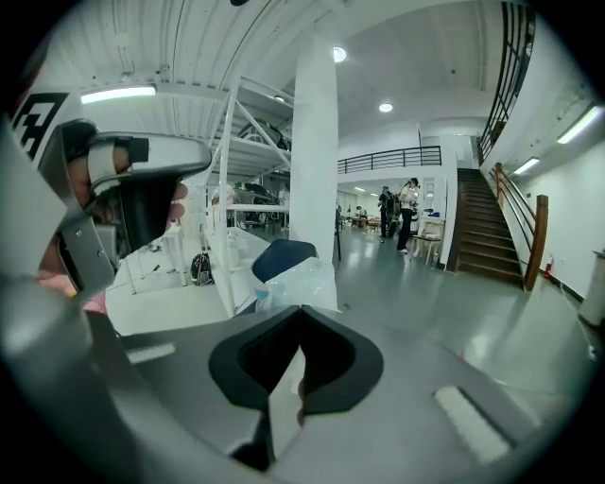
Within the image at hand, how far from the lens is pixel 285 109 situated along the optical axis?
95.9 cm

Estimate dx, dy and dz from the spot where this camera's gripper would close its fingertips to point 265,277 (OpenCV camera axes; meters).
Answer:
(-0.192, 0.173, 0.664)

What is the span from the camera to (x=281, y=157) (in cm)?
93.7

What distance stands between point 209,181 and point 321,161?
1.793m

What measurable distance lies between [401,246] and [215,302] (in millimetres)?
3310

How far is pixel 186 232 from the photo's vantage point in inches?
164.83

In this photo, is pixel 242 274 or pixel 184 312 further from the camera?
pixel 184 312

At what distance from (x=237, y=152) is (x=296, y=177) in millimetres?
504

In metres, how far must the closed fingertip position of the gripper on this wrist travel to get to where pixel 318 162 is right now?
0.895

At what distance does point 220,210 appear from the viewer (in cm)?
73.1

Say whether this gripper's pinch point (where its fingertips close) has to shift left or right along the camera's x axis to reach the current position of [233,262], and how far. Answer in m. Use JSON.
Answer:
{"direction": "left", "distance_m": 0.445}

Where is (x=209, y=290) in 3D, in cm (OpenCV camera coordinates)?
(-115.4, 67.9, 156.9)

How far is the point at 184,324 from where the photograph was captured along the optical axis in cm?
100.4

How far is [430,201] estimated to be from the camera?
3.686 metres

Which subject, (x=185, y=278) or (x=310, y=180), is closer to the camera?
(x=310, y=180)

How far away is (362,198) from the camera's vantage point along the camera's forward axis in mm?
6443

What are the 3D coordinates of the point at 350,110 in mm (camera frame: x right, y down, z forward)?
(1925, -4941, 4313)

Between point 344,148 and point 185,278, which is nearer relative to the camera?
point 185,278

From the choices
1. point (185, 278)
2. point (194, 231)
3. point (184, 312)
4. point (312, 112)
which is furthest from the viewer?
point (194, 231)

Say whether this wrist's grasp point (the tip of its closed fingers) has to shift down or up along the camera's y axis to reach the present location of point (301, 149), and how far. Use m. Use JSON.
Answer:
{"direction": "up", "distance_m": 0.620}

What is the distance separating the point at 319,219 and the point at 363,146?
20.894ft

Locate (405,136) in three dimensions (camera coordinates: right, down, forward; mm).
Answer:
(4018, -3875, 4103)

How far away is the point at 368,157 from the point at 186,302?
7.022 metres

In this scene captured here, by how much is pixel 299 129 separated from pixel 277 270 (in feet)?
3.032

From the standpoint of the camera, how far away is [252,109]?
3.061 ft

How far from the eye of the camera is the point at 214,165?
114.7 centimetres

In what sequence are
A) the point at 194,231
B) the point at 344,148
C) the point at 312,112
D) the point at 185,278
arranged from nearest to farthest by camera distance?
1. the point at 312,112
2. the point at 185,278
3. the point at 194,231
4. the point at 344,148
